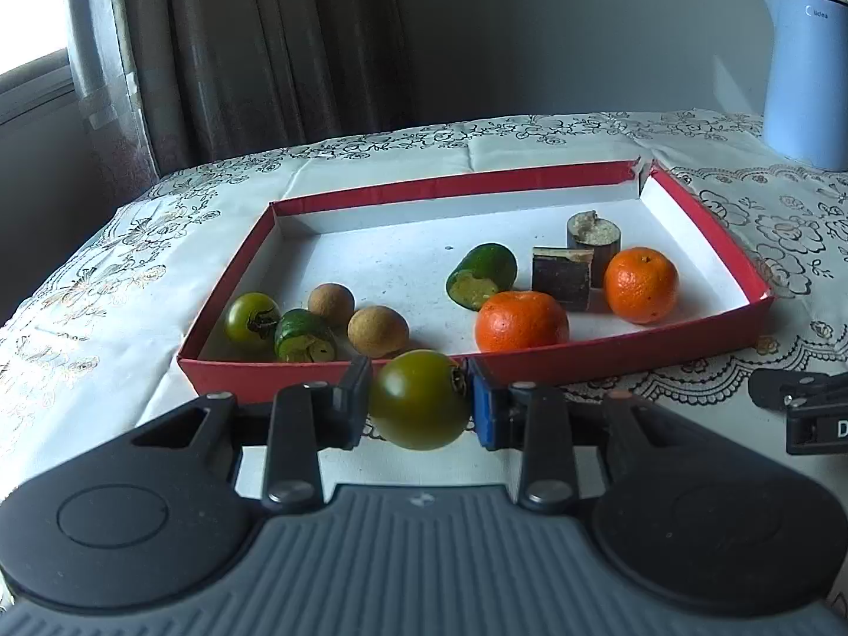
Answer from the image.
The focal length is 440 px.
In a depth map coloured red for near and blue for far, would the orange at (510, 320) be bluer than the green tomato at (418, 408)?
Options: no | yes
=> yes
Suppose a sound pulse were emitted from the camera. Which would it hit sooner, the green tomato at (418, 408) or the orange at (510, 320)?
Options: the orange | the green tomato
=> the green tomato
